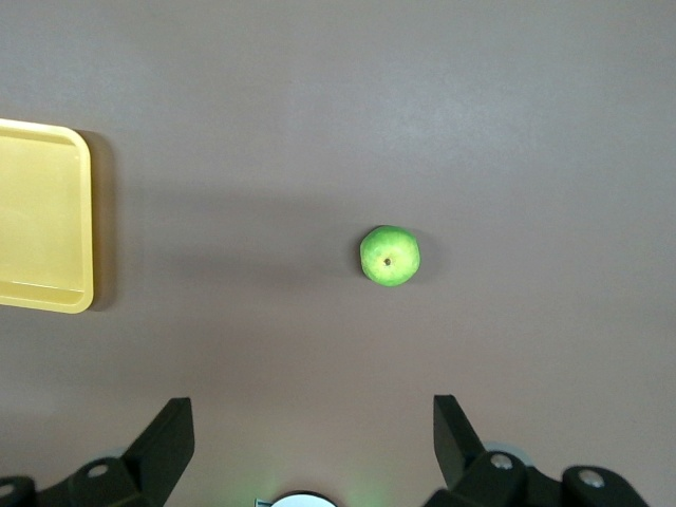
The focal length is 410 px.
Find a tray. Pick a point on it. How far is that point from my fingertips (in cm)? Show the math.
Where the fingertips would meet: at (313, 403), depth: about 16.4 cm
Tray: at (42, 217), depth: about 59.0 cm
Forward = object depth - fingertip depth = 59.0 - 16.4 = 42.6 cm
Right of the fingertips: about -42.3 cm
Down from the fingertips: about -11.5 cm
Total distance = sqrt(forward^2 + right^2 + down^2) = sqrt(42.6^2 + (-42.3)^2 + (-11.5)^2) = 61.1 cm
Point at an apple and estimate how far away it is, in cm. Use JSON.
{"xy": [390, 257], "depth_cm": 51.4}
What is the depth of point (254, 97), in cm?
53.6
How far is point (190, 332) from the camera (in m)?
0.626
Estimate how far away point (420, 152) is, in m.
0.541
